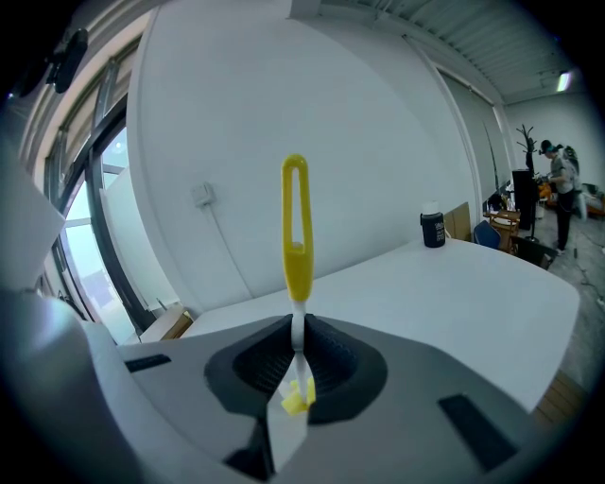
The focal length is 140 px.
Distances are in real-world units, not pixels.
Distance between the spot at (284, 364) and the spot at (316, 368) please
roughly 24mm
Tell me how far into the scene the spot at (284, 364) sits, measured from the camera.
roughly 87mm
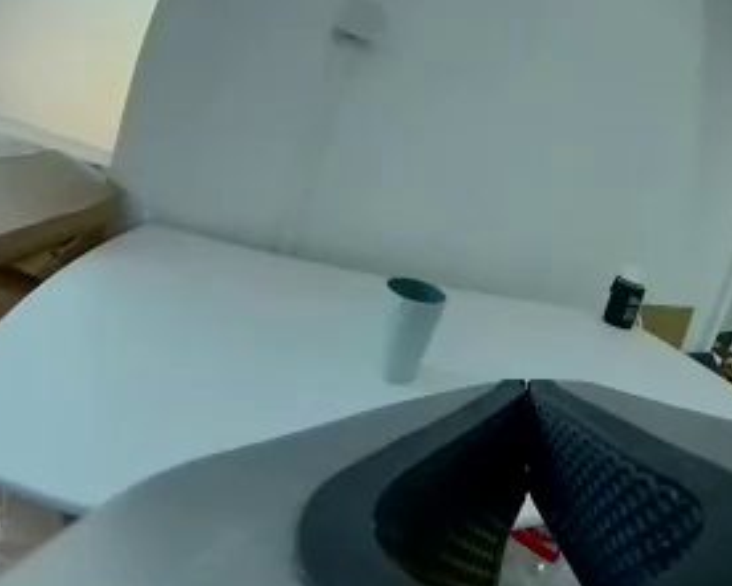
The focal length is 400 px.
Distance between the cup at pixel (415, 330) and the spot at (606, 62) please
roughly 895mm
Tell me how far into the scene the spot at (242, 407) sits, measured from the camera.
roughly 430mm
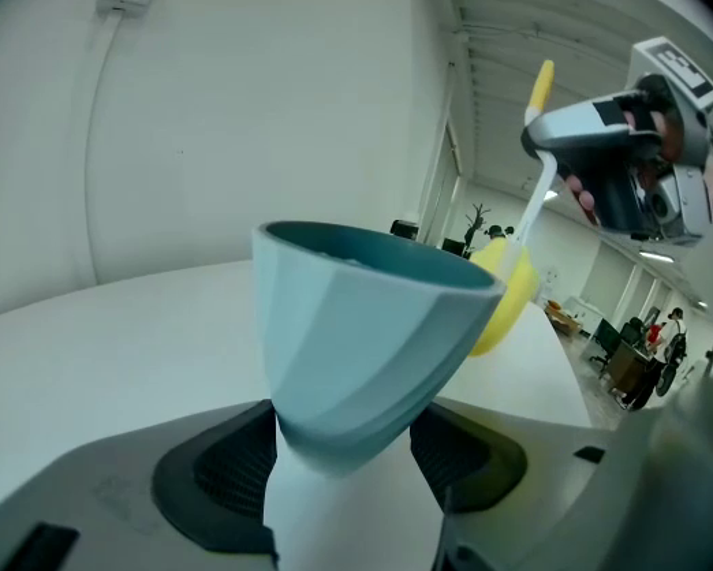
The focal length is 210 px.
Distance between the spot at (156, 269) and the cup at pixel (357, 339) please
roughly 436mm
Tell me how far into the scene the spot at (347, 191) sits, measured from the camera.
roughly 700mm
